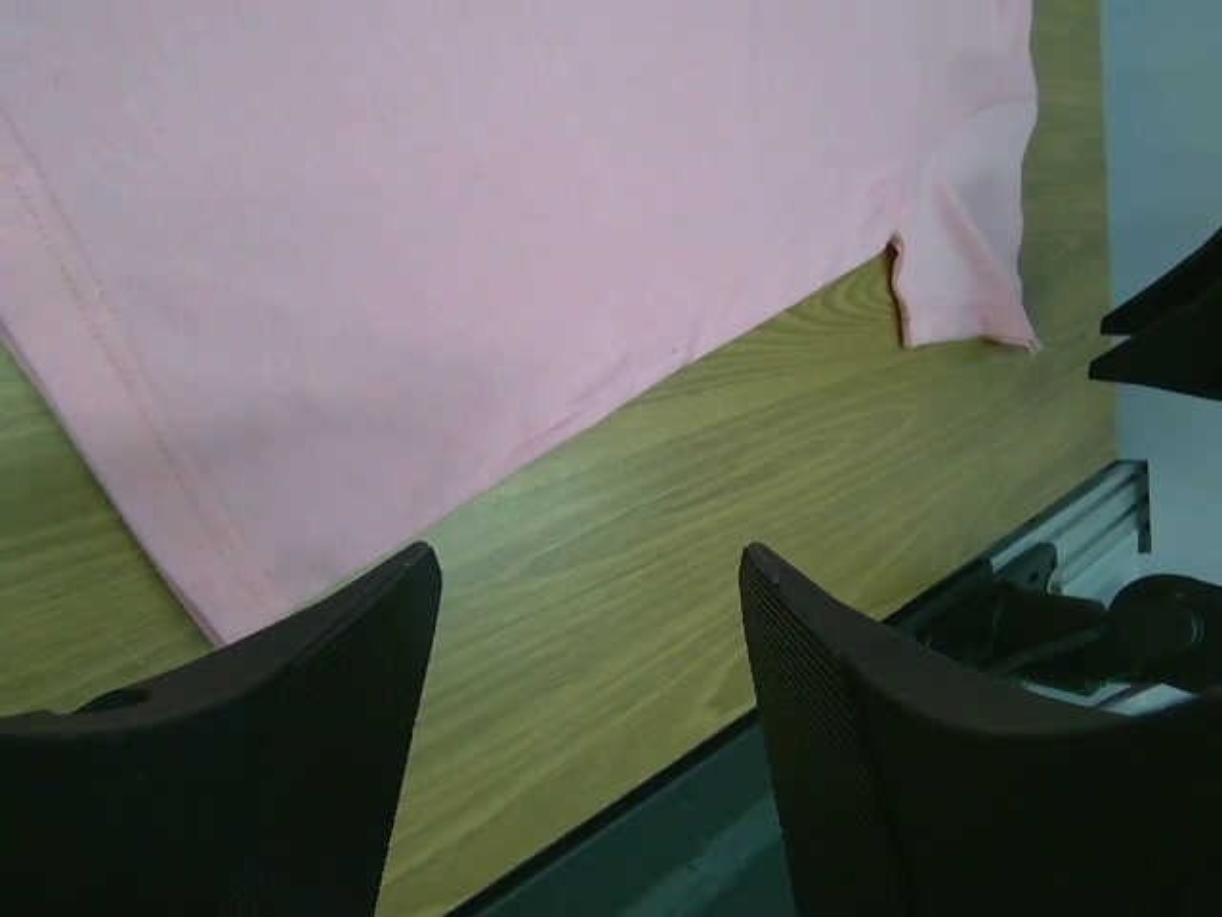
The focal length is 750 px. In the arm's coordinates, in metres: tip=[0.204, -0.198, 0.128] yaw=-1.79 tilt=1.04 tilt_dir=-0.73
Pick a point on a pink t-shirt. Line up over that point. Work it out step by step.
Pink t-shirt: pixel (337, 256)
Spot straight below the gripper: (367, 522)
Offset right in the picture ≈ -0.010 m
Offset up in the picture ≈ 0.082 m
Picture right, in the arm's axes = (cos(yaw), sin(yaw)) = (cos(-1.79), sin(-1.79)) = (-0.217, -0.976)
Picture up, in the arm's axes = (-sin(yaw), cos(yaw)) = (0.976, -0.217)
Move = offset right · picture right + offset up · picture up = -0.010 · (-0.217, -0.976) + 0.082 · (0.976, -0.217) = (0.082, -0.008) m
Target = tip + move = (0.204, -0.198) + (0.082, -0.008) = (0.286, -0.206) m
Length of the move = √(0.082² + (-0.008)²) = 0.082 m
Already lined up (within 0.02 m)? 0.082 ≥ 0.02, so no
